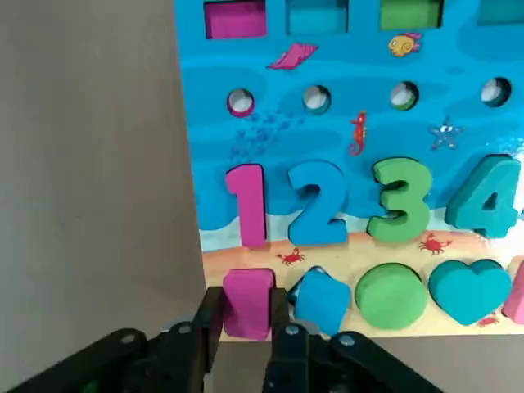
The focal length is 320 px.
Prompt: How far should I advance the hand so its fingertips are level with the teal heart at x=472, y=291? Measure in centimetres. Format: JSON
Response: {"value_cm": 0.6}

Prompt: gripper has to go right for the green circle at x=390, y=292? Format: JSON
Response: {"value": true}

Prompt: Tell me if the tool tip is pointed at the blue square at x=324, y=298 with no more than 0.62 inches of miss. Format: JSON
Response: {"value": false}

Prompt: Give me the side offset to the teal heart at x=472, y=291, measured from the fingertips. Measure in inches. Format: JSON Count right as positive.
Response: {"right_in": 4.5}

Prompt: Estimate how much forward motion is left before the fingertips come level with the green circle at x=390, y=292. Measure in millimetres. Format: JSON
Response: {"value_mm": 6}

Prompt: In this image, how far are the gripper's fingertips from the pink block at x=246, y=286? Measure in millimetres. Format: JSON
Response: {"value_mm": 11}

